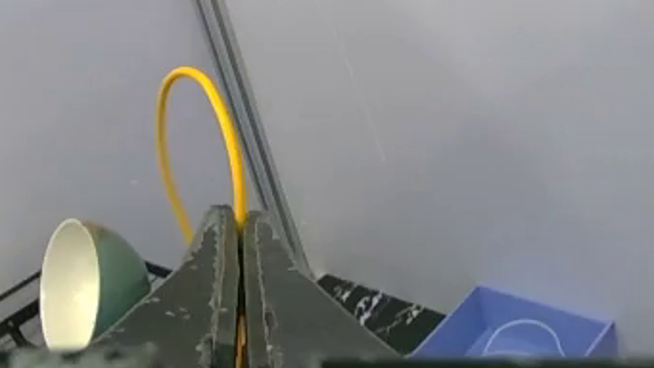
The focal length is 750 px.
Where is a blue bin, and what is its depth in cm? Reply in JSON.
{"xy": [495, 324], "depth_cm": 91.2}
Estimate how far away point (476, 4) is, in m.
0.726
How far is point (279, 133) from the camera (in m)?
1.063
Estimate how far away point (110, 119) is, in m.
0.956
